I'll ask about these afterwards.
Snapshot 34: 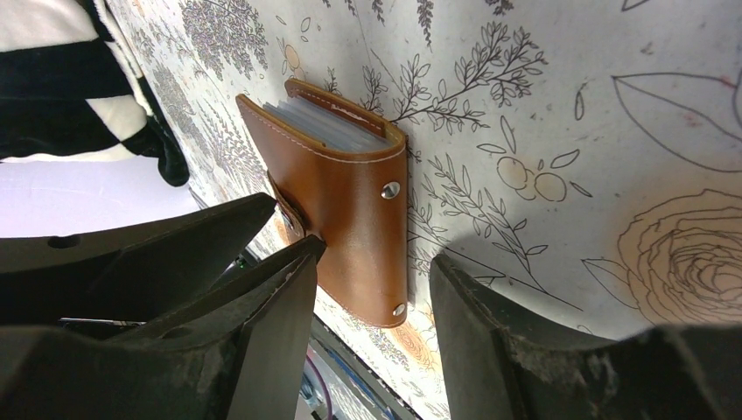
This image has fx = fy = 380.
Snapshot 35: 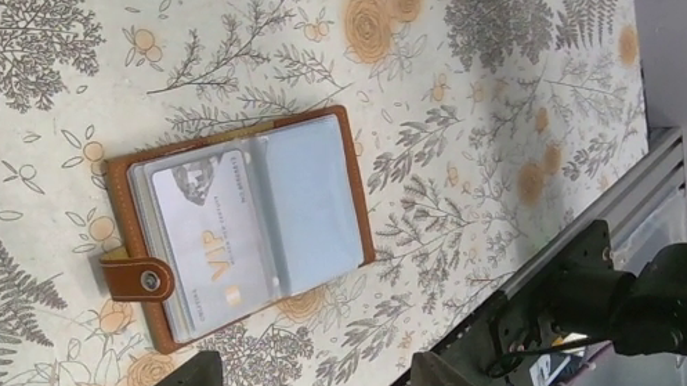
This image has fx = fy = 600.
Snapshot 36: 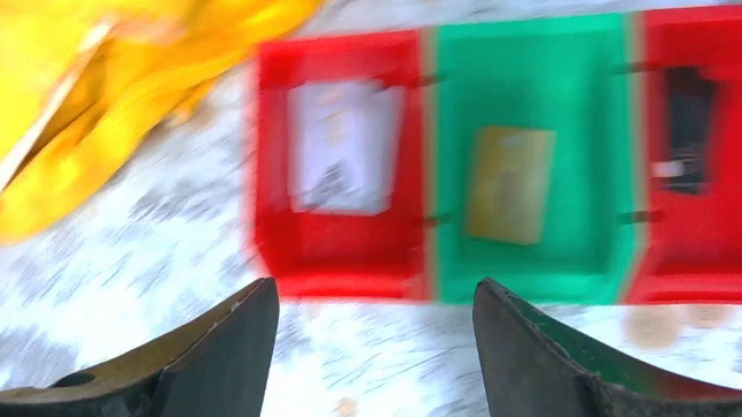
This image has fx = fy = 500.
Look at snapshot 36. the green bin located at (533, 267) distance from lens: 0.346 m
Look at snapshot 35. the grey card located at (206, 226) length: 0.088 m
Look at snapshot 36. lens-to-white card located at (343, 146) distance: 0.391 m
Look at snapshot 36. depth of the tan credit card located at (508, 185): 0.373 m
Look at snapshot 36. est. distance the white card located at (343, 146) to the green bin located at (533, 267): 0.169 m
